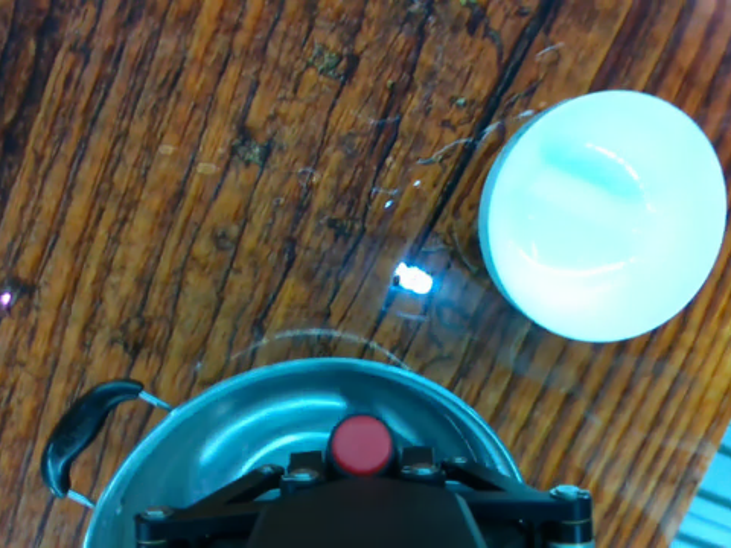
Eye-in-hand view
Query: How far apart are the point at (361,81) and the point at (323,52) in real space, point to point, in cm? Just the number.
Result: 3.0
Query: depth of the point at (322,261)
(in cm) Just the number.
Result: 46.2
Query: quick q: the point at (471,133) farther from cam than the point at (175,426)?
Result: Yes.
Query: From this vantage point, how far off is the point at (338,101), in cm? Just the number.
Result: 44.6
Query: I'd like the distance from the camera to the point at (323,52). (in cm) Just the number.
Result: 44.0
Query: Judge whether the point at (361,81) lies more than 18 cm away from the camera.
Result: Yes.
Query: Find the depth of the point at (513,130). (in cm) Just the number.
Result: 46.8
